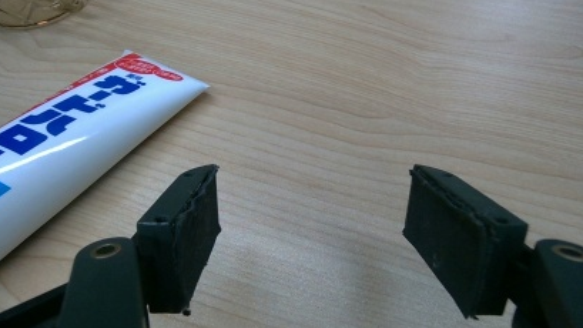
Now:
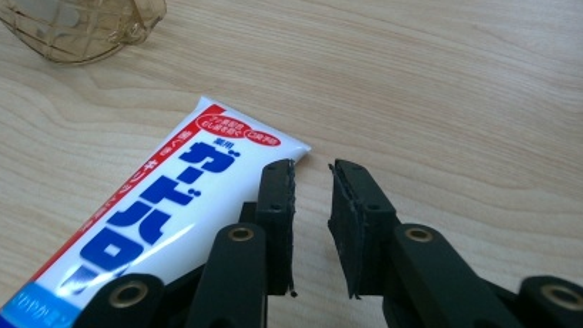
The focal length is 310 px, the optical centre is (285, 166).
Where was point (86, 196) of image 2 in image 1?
hidden
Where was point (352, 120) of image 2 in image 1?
[252, 71]
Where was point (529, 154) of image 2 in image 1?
[389, 95]
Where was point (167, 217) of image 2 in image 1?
[72, 119]
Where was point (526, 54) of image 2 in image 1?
[400, 26]
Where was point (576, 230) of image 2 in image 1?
[415, 145]
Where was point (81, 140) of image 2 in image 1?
[18, 85]
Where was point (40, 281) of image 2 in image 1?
out of view
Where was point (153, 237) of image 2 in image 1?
[57, 132]
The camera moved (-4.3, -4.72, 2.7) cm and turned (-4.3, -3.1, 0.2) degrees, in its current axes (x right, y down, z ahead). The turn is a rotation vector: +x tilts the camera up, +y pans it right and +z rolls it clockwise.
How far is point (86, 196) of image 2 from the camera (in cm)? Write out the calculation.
In image 1: hidden, so can't triangulate
Depth by eye ≈ 14.4 cm
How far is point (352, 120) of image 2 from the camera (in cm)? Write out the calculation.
In image 1: (252, 71)
Lens distortion: small
With the camera's turn undone = (252, 71) rotated by (4.3, 3.1, -0.2) degrees = (268, 45)
Parallax in x = 268 - 352 = -84 px
Pixels from centre = 268 - 285 = -17 px
Depth = (focal length · move right - pixels from centre · move ahead) / parallax = (310 · (-4.3) - (-17) · 2.7) / (-84) = (-1333 - (-45.9)) / (-84) = -1287.1 / (-84) = 15.3 cm
